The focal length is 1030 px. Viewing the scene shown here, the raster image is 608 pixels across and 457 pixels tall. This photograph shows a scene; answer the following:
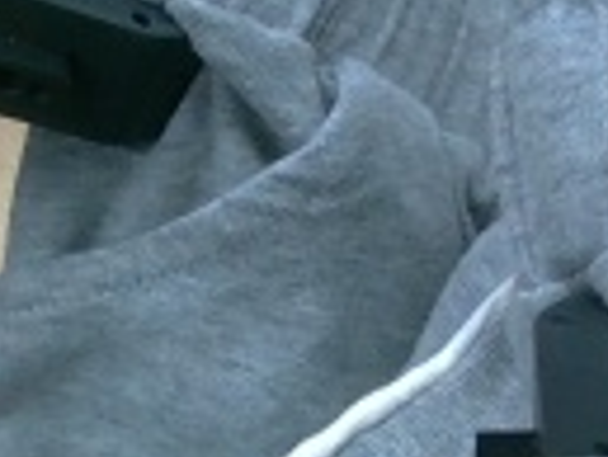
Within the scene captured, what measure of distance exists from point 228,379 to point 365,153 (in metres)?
0.040

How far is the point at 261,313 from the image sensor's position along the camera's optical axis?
0.511 feet

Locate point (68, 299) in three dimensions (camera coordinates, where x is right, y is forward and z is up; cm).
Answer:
(-3.2, 15.5, -1.0)

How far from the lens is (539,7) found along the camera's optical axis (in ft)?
0.390

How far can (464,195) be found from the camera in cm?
16.1

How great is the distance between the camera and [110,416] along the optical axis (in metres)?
0.158

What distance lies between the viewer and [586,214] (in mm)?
113

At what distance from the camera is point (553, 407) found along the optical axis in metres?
0.084

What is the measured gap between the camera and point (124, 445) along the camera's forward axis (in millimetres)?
157

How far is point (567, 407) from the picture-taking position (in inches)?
3.28

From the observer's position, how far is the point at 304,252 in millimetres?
152

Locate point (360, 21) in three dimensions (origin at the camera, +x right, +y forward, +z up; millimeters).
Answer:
(10, 164, 32)

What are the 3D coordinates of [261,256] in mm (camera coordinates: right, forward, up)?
(-5, 152, -4)
